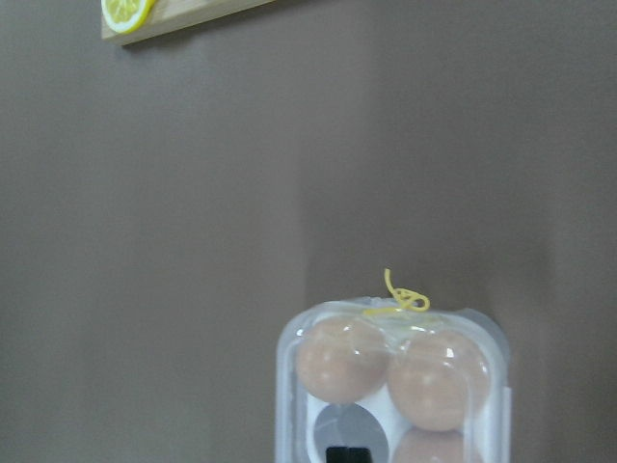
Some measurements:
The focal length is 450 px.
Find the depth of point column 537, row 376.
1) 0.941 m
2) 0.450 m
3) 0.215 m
3
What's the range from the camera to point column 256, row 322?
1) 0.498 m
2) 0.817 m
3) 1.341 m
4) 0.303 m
4
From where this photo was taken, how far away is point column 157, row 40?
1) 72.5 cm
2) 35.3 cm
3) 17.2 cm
2
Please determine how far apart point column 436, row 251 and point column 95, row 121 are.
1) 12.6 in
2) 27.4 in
1
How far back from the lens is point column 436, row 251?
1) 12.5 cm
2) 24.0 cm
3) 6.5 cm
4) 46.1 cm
2
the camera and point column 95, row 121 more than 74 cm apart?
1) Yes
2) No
2
